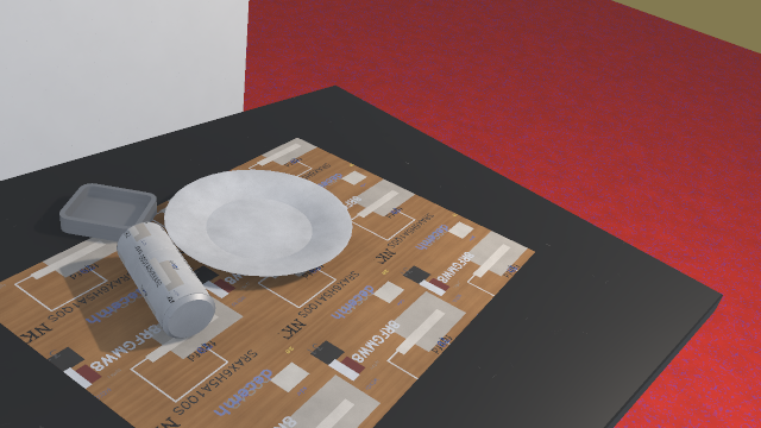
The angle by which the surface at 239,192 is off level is 19 deg.
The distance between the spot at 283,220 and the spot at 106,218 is 20 cm.
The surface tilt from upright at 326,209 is 73 deg.
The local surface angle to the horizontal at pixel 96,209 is 0 deg.
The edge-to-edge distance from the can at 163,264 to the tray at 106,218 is 3 cm.
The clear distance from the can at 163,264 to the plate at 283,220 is 1 cm.
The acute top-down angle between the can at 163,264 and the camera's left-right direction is 55 deg.
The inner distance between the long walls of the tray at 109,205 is 7 cm.
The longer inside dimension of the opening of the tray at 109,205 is 8 cm.
